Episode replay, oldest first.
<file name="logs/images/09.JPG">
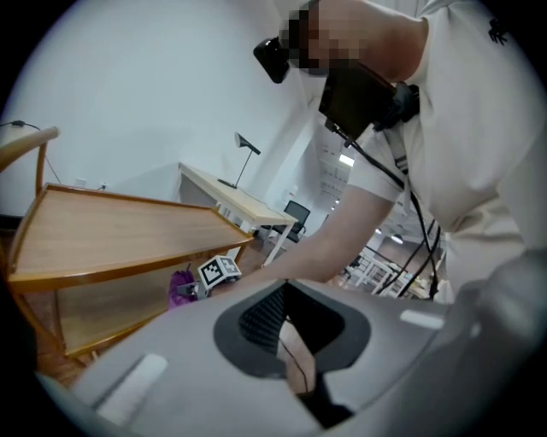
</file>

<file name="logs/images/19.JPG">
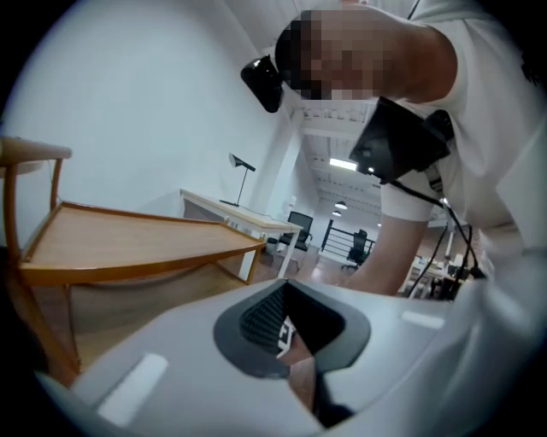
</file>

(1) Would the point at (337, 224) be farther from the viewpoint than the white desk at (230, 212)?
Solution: yes
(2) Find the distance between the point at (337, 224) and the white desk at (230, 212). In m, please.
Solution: 4.5
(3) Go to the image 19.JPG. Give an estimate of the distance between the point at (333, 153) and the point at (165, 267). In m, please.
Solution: 3.9
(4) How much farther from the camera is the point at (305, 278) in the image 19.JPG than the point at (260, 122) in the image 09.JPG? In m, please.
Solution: 0.4
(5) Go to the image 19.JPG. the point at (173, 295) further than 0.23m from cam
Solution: yes
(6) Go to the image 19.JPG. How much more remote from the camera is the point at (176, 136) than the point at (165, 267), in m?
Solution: 0.6
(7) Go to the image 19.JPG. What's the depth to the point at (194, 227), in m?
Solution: 0.4
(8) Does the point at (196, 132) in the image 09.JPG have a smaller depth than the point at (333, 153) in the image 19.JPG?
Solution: yes
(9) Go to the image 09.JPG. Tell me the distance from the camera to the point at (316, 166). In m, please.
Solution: 3.9
